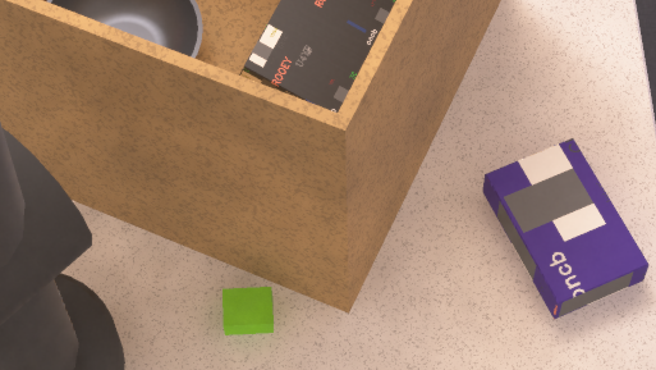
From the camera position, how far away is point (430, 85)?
0.945 metres

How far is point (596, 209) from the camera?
97.3 centimetres

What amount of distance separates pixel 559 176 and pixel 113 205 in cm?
27.4

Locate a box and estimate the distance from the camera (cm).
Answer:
(329, 16), 97.0 cm

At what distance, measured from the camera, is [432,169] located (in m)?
1.016

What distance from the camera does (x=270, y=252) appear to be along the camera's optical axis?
0.944 meters

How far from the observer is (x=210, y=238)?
0.966 m

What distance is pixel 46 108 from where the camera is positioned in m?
0.908

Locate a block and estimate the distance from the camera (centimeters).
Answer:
(247, 310), 95.7 centimeters

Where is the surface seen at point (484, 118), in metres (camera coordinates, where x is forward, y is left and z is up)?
(1.033, -0.100, 0.043)

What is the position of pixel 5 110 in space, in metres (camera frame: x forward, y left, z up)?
(0.936, 0.187, 0.043)

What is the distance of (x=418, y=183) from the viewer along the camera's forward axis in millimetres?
1011

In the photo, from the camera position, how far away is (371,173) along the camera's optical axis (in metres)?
0.876
